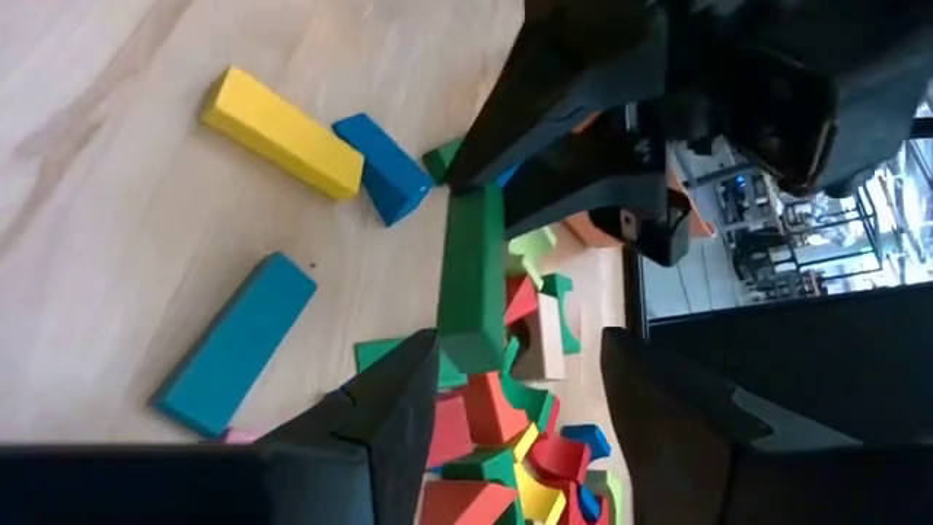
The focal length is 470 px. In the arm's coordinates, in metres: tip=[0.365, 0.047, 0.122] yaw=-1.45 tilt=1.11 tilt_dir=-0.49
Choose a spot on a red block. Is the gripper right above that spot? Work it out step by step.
Red block: pixel (452, 444)
Going straight down, the gripper lands at: (242, 407)
Gap right in the image: about 0.091 m
Gap up in the image: about -0.008 m
Image right, in the arm's axes = (cos(yaw), sin(yaw)) = (cos(-1.45), sin(-1.45)) = (0.121, -0.993)
Image up, in the arm's axes = (-sin(yaw), cos(yaw)) = (0.993, 0.121)
Move = gap right * image right + gap up * image up = 0.091 * (0.121, -0.993) + (-0.008) * (0.993, 0.121) = (0.003, -0.091) m
Goal = tip + move = (0.365, 0.047) + (0.003, -0.091) = (0.368, -0.044) m
Length of the move = sqrt(0.003^2 + (-0.091)^2) = 0.091 m
Lined up (within 0.02 m)? 0.091 >= 0.02, so no
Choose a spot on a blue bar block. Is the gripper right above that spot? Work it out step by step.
Blue bar block: pixel (201, 393)
Going straight down, the gripper lands at: (242, 407)
Gap right in the image: about -0.022 m
Gap up in the image: about 0.001 m
Image right, in the arm's axes = (cos(yaw), sin(yaw)) = (cos(-1.45), sin(-1.45)) = (0.121, -0.993)
Image up, in the arm's axes = (-sin(yaw), cos(yaw)) = (0.993, 0.121)
Move = gap right * image right + gap up * image up = -0.022 * (0.121, -0.993) + 0.001 * (0.993, 0.121) = (-0.002, 0.022) m
Goal = tip + move = (0.365, 0.047) + (-0.002, 0.022) = (0.363, 0.069) m
Length of the move = sqrt((-0.002)^2 + 0.022^2) = 0.022 m
Lined up (within 0.02 m)? 0.022 >= 0.02, so no
